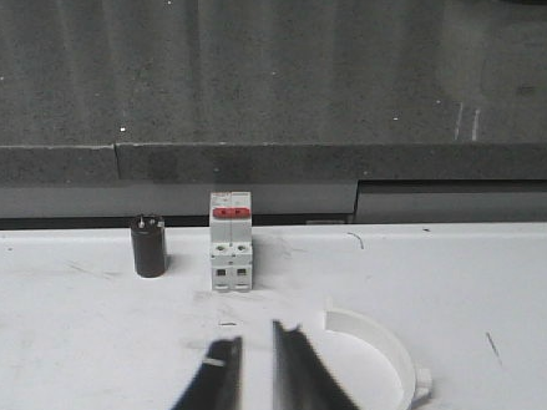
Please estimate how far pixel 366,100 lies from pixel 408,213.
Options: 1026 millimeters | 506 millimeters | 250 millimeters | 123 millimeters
123 millimeters
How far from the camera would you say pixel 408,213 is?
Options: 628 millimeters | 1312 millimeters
628 millimeters
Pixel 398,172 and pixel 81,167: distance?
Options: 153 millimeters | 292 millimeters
292 millimeters
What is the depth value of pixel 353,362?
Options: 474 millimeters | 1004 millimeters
474 millimeters
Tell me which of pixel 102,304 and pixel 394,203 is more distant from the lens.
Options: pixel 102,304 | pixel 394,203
pixel 394,203
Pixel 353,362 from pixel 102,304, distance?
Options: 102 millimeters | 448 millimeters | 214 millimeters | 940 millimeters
214 millimeters
